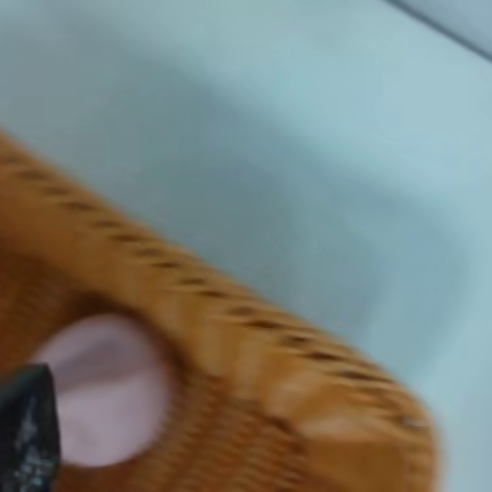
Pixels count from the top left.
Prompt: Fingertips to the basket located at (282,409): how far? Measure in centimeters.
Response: around 19.8 cm

